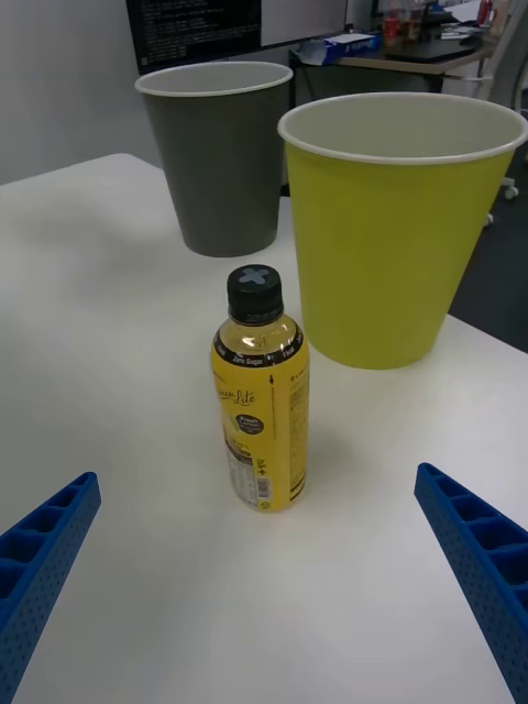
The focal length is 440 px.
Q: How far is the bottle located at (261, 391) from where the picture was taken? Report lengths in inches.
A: That's 10.0 in.
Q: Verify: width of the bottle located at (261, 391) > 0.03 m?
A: Yep.
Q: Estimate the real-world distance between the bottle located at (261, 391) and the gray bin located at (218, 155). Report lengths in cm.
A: It comes to 40.7 cm.
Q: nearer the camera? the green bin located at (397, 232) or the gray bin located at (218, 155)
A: The green bin is in front.
